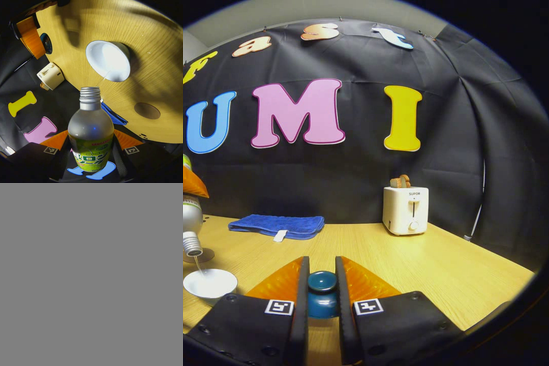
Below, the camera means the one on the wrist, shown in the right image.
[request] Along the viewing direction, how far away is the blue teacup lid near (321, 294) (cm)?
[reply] 8.4cm.
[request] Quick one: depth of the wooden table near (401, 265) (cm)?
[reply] 31.5cm.
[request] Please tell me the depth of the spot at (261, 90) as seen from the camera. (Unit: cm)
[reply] 47.3cm.
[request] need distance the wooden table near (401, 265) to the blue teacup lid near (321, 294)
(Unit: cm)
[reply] 28.2cm.
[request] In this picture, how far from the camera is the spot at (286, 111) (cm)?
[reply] 52.3cm.
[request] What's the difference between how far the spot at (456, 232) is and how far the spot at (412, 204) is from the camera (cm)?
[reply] 15.4cm.
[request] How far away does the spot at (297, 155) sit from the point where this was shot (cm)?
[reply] 58.3cm.
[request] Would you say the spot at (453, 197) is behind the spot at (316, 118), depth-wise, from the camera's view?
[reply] Yes.
